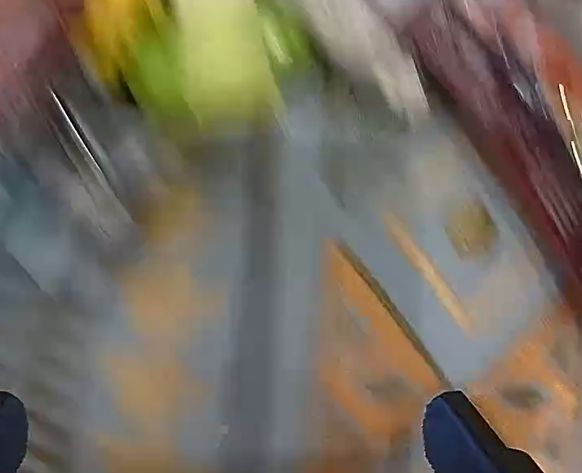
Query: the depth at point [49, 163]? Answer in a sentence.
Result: Point [49, 163] lies at roughly 6.6 inches from the camera.
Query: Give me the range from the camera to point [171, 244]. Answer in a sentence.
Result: From the viewpoint of this photo, point [171, 244] is 6.2 inches away.
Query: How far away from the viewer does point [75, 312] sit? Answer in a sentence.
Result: Along the camera's viewing axis, point [75, 312] is 6.1 inches out.
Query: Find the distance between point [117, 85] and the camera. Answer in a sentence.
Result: The image puts point [117, 85] at a depth of 6.2 inches.
